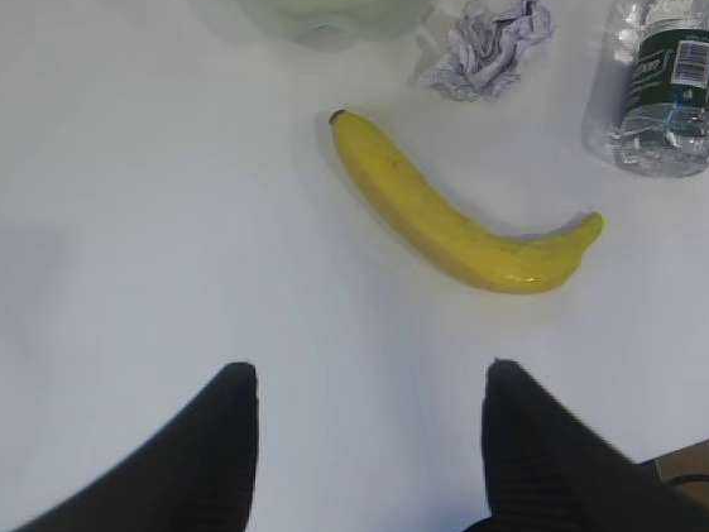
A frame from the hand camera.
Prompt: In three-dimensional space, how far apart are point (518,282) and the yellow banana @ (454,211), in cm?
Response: roughly 6.0 centimeters

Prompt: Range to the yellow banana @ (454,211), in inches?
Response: Approximately 15.4 inches.

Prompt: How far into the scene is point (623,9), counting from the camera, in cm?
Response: Looks like 45.6 centimeters.

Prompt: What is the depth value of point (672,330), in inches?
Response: I'd say 17.0 inches.

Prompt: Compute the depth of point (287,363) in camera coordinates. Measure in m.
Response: 0.408 meters or so.

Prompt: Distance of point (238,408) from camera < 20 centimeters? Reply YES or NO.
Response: YES

